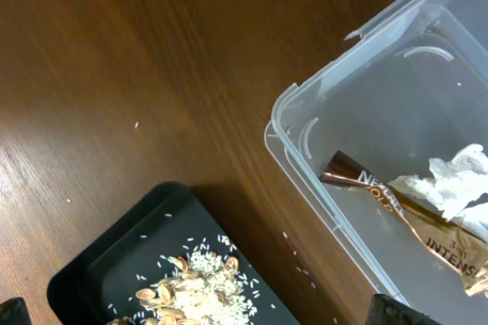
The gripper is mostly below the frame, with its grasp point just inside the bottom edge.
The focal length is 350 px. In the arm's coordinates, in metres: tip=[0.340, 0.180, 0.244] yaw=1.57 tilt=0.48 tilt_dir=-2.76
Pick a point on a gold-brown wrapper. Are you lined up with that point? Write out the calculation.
Gold-brown wrapper: pixel (482, 262)
Going straight down, the gripper lands at: (248, 223)
Offset right in the picture ≈ 0.187 m
Offset up in the picture ≈ -0.024 m
Picture right, in the arm's axes = (cos(yaw), sin(yaw)) = (cos(1.57), sin(1.57)) = (0.001, 1.000)
Picture up, in the arm's axes = (-sin(yaw), cos(yaw)) = (-1.000, 0.001)
Move = offset right · picture right + offset up · picture up = 0.187 · (0.001, 1.000) + (-0.024) · (-1.000, 0.001) = (0.024, 0.187) m
Target = tip + move = (0.340, 0.180) + (0.024, 0.187) = (0.364, 0.367) m
Distance to move = √(0.024² + 0.187²) = 0.189 m
Lined up (within 0.02 m)? 0.189 ≥ 0.02, so no
